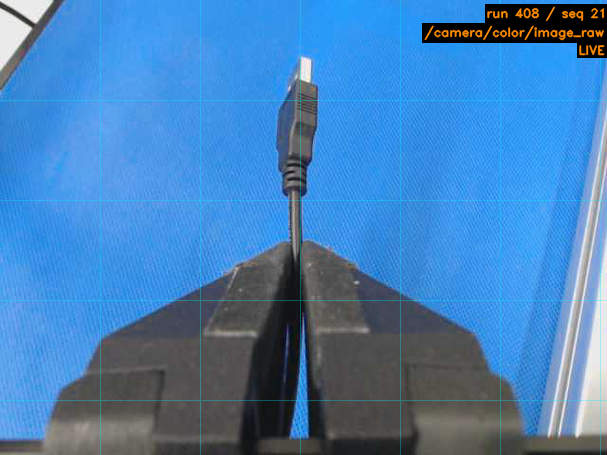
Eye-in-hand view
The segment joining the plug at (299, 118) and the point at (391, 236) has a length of 91 mm.
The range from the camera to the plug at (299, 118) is 166 mm.
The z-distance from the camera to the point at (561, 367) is 207 mm.
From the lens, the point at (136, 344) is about 77 mm away.
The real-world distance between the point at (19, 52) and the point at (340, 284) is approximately 236 mm.
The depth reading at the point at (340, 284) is 110 mm.
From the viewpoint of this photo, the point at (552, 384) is 208 mm away.
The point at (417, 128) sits 266 mm from the camera.
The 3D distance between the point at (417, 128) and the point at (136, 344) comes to 211 mm.
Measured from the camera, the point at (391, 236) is 243 mm away.
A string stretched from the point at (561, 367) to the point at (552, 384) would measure 7 mm.
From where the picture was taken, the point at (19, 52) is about 280 mm away.
